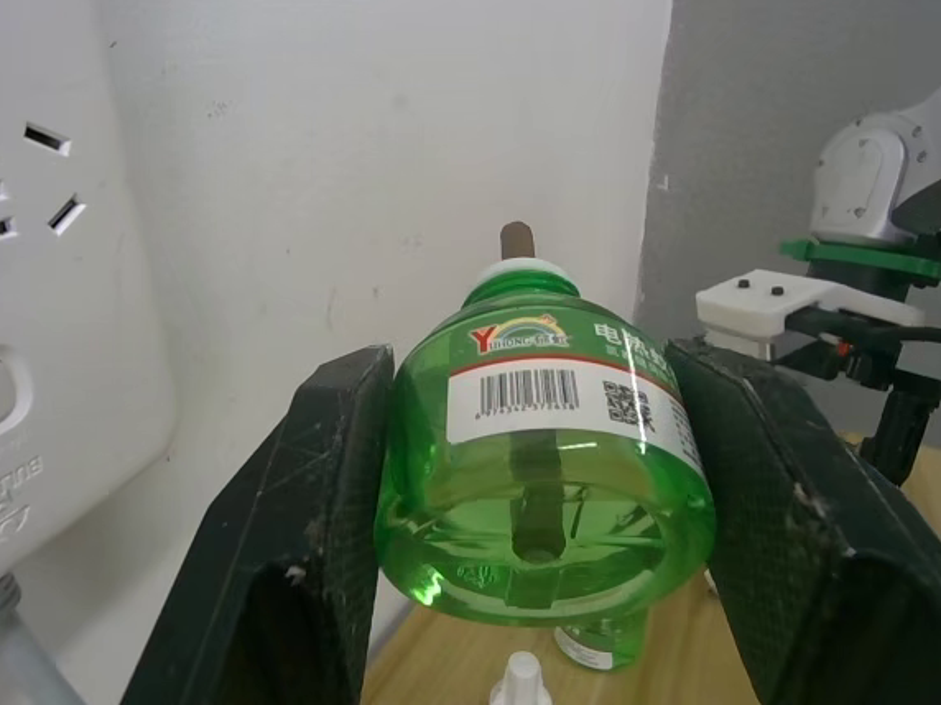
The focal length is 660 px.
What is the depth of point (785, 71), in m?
0.561
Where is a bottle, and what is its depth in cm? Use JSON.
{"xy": [537, 442], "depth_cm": 6.8}
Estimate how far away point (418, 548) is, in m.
0.080
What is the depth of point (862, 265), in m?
0.286
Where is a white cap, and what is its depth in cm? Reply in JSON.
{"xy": [519, 676], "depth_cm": 25.5}
